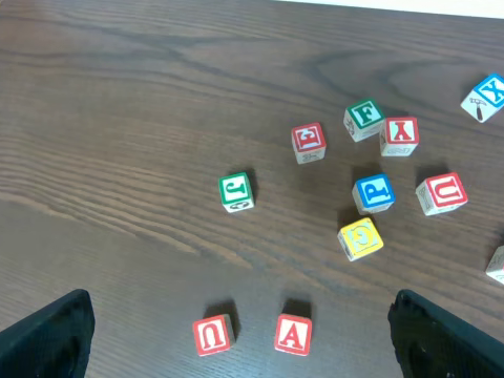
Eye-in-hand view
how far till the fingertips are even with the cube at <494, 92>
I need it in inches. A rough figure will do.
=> ~11 inches
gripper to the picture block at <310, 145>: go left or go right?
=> Right
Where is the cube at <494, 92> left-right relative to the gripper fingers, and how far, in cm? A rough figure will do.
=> Right: 26 centimetres
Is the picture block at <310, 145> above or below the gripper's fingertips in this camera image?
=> Above
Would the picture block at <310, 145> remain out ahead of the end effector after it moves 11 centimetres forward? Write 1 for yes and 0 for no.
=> 1
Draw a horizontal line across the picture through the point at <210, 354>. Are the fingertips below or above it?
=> Above
